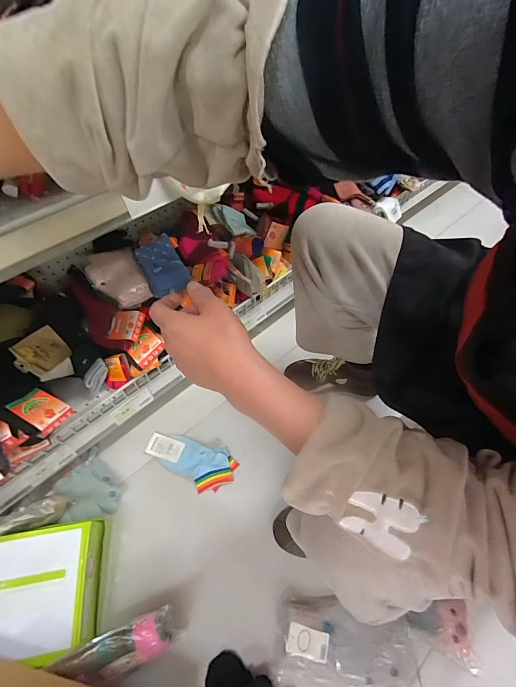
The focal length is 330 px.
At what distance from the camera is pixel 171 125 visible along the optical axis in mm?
206

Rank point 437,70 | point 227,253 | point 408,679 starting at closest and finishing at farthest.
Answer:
1. point 437,70
2. point 408,679
3. point 227,253

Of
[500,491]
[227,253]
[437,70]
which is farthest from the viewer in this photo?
[227,253]

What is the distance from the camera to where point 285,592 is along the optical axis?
1.962 feet

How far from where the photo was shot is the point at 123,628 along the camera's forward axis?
0.497 meters

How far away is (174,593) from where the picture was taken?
60.6cm

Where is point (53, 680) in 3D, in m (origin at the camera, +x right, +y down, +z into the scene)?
(-0.279, 0.460, 0.451)

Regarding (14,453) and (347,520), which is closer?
(347,520)

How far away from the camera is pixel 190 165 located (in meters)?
0.236

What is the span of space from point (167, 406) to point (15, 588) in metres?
0.398

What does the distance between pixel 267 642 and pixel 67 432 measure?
1.725 ft

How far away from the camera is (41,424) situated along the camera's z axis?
0.535 metres

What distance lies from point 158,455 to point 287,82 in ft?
2.377

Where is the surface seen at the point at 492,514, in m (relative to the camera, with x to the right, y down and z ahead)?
(0.147, 0.107, 0.207)

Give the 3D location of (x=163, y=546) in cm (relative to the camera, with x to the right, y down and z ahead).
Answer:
(-18.6, 40.1, 65.0)

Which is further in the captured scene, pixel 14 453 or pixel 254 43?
pixel 14 453

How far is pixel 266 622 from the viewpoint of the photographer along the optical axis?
1.915 ft

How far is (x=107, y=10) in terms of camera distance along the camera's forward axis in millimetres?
185

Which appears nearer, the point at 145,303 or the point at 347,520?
the point at 347,520

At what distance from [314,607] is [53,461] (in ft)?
1.815

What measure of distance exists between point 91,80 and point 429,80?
184mm

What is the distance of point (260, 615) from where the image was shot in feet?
1.934

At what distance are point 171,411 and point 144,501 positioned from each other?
7.82 inches
